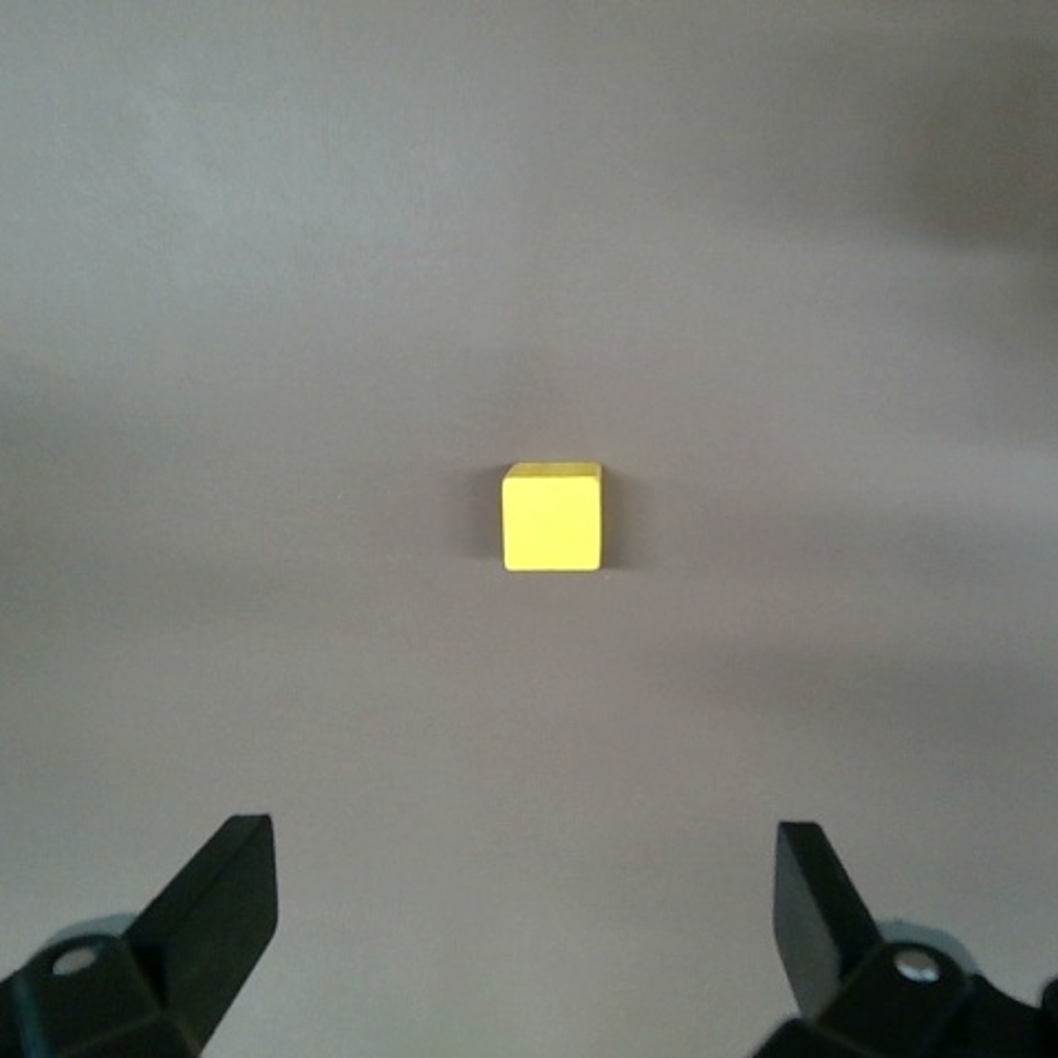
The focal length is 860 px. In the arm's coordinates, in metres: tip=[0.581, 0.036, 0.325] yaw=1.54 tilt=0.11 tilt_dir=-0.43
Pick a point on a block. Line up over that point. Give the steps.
Block: pixel (552, 516)
Spot straight below the gripper: (585, 531)
Error right in the picture ≈ -0.017 m
Error up in the picture ≈ 0.007 m
Picture right, in the arm's axes = (cos(yaw), sin(yaw)) = (cos(1.54), sin(1.54)) = (0.031, 1.000)
Picture up, in the arm's axes = (-sin(yaw), cos(yaw)) = (-1.000, 0.031)
Move = error right * picture right + error up * picture up = -0.017 * (0.031, 1.000) + 0.007 * (-1.000, 0.031) = (-0.008, -0.017) m
Goal = tip + move = (0.581, 0.036) + (-0.008, -0.017) = (0.573, 0.019) m
Distance to move = sqrt((-0.008)^2 + (-0.017)^2) = 0.019 m
Lined up before the move (within 0.02 m)? 0.019 < 0.02, so yes
